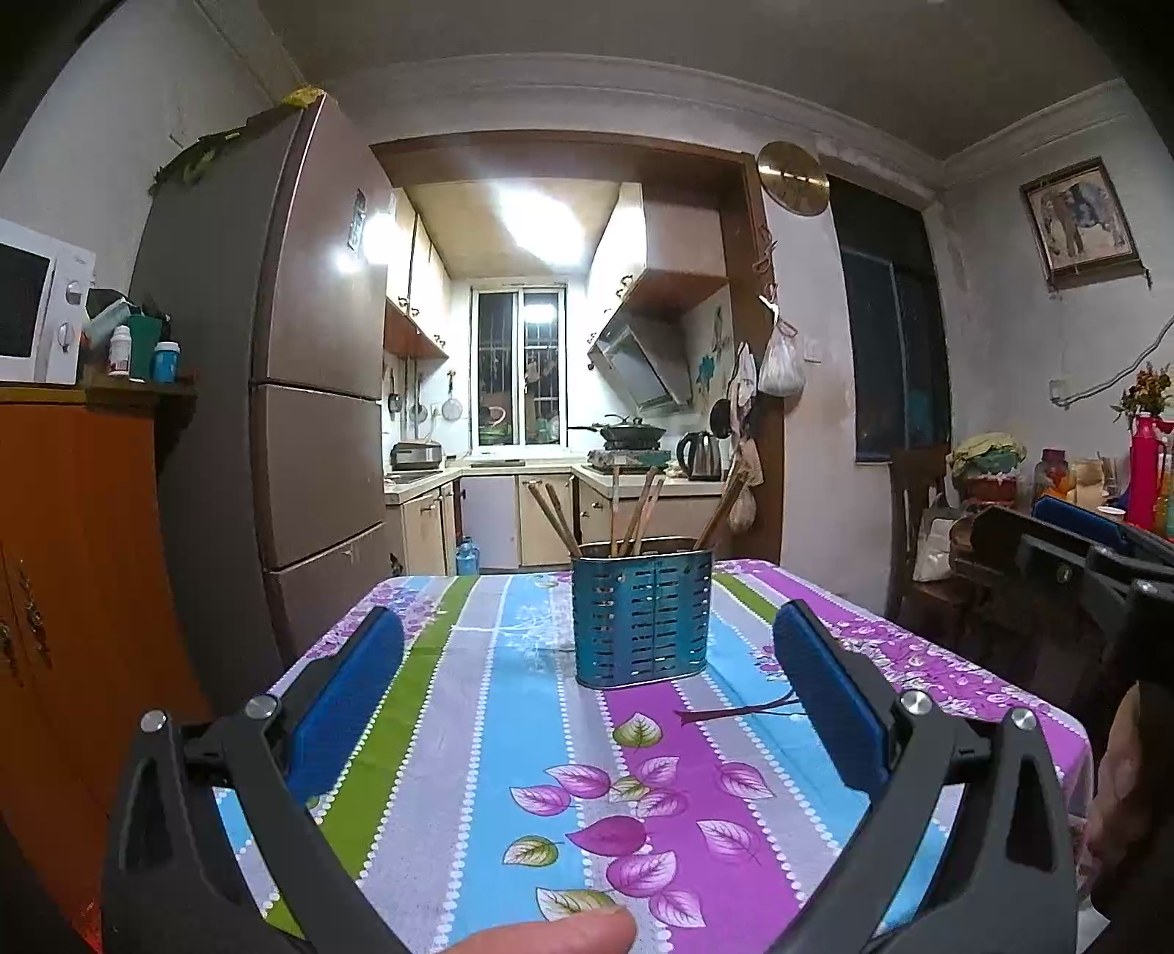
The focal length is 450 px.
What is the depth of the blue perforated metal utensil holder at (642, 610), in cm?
46.7
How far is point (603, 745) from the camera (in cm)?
33.6
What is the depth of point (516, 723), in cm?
36.8
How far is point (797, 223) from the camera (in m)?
1.43
